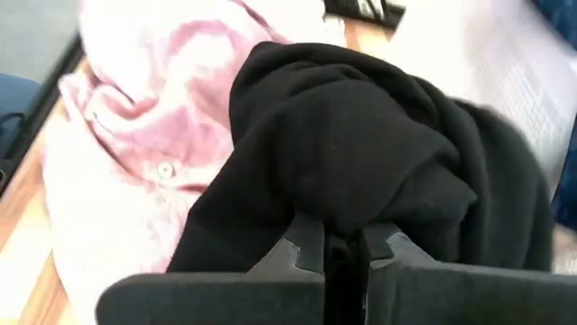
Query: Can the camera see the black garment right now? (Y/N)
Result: Y
